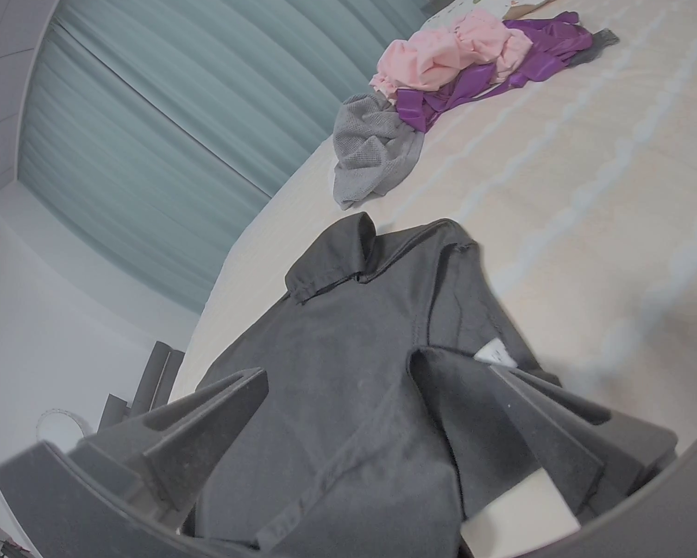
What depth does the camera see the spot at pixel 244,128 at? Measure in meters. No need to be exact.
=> Approx. 1.2m
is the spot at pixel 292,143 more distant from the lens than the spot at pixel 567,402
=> Yes
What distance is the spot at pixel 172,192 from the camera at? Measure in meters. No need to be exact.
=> Approx. 1.5m
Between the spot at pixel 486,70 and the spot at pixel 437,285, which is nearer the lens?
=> The spot at pixel 437,285
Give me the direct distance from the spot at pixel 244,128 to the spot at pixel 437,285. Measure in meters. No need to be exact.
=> Approx. 1.6m
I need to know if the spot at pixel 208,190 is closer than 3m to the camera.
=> Yes
